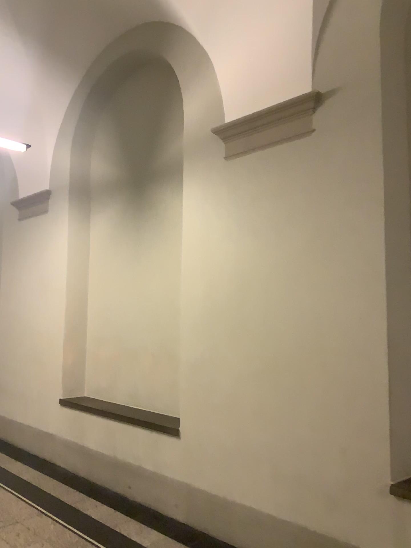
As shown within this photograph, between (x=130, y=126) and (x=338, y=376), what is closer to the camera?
(x=338, y=376)

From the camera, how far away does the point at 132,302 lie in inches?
180

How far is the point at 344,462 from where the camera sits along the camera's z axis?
8.77 ft

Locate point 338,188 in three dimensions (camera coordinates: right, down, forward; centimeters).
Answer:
(83, -50, 283)

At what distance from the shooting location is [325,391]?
279 centimetres

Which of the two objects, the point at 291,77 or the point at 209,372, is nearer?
the point at 291,77

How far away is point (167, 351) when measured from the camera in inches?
165

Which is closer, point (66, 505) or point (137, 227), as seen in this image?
point (66, 505)

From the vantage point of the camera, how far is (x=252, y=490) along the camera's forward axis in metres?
3.10

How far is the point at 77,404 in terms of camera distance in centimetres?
468

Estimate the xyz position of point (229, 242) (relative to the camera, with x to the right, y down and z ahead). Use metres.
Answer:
(0.18, -0.20, 3.42)

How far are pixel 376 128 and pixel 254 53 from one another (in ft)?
3.77

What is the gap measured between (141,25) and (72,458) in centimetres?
433

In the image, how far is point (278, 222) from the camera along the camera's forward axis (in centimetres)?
313

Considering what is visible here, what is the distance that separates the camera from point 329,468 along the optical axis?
2.73m

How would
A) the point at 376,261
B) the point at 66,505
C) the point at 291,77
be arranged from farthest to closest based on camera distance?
1. the point at 66,505
2. the point at 291,77
3. the point at 376,261

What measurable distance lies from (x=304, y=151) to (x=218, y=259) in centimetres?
100

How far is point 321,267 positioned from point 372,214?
454mm

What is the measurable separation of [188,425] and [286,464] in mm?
930

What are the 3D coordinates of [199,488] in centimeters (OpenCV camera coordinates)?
(-4, 167, 345)

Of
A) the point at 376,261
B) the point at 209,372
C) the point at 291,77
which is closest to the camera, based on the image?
the point at 376,261

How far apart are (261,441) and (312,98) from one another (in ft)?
7.61

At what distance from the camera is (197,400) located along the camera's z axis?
11.6ft
